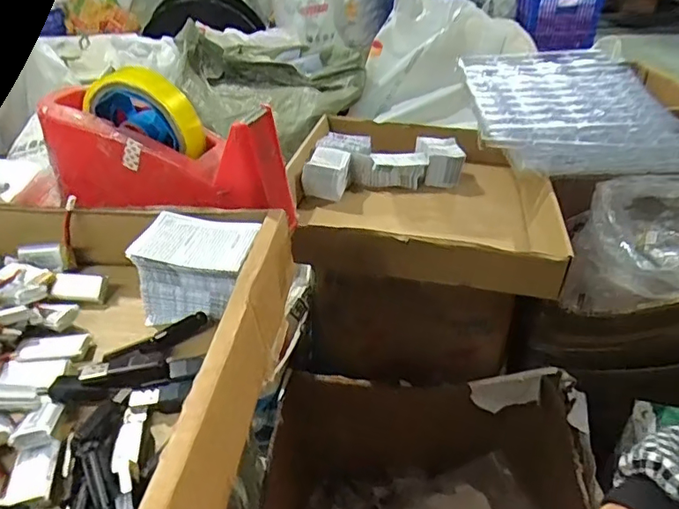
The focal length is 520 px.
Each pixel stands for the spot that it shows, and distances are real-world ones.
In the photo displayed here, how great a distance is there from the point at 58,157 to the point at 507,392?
669 millimetres

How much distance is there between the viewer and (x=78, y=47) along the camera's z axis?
2.173m

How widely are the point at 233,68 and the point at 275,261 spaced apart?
1127 millimetres

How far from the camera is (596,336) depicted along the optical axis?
74.6cm

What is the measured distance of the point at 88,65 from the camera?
2.051 metres

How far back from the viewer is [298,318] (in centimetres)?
80.5

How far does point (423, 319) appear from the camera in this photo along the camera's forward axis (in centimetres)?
78.9

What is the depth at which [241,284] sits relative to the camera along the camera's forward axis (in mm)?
295

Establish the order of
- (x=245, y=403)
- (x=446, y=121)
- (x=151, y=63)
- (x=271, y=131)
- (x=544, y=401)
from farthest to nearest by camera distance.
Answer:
(x=151, y=63), (x=446, y=121), (x=544, y=401), (x=271, y=131), (x=245, y=403)

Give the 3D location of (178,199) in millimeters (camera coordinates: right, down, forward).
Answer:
(-123, -42, 400)

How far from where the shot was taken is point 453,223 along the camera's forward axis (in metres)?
0.722

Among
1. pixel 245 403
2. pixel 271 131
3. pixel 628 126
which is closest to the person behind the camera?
pixel 245 403

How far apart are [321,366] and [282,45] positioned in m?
1.120

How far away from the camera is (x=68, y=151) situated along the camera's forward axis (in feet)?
1.337

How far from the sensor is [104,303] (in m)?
0.365

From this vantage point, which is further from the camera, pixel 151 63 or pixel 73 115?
pixel 151 63

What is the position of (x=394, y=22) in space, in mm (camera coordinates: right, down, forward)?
(148, -617, 1377)

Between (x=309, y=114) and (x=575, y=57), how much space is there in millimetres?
609

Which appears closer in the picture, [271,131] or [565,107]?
[271,131]

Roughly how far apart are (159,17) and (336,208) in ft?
5.873

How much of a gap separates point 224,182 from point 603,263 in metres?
0.567

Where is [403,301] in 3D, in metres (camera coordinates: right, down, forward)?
(0.095, 0.070, 0.768)

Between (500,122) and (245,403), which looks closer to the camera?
(245,403)
